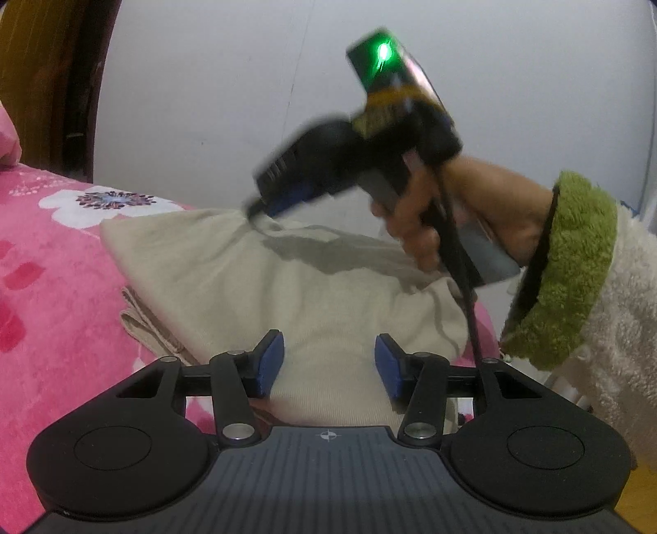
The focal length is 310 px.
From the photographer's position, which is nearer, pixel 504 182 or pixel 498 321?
pixel 504 182

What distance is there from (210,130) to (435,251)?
1155mm

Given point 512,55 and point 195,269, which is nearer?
point 195,269

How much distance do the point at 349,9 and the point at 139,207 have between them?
0.967m

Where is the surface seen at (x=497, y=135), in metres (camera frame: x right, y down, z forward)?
(0.540, -0.436, 0.821)

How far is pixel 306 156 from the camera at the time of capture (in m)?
0.194

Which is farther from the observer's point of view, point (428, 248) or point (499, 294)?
point (499, 294)

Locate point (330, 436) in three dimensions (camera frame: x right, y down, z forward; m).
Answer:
(0.000, 0.037, 0.062)

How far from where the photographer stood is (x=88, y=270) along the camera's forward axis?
21.1 centimetres

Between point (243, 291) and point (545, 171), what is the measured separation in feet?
3.476

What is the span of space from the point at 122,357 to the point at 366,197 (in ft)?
3.137

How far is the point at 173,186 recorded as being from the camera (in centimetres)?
120.3

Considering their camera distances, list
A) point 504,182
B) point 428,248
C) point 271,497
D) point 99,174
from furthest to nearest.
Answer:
1. point 99,174
2. point 428,248
3. point 504,182
4. point 271,497

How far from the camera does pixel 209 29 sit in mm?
906

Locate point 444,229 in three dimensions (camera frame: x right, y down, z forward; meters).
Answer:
(0.079, -0.029, 0.202)

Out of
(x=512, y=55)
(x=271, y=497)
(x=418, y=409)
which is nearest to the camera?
(x=271, y=497)

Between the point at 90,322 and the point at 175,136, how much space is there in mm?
1240

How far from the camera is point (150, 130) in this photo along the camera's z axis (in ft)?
3.745

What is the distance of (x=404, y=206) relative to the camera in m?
0.204

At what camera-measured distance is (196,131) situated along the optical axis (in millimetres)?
1081

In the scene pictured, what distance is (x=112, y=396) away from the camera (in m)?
0.064

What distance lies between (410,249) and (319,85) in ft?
3.033

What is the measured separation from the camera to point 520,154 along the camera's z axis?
0.817m
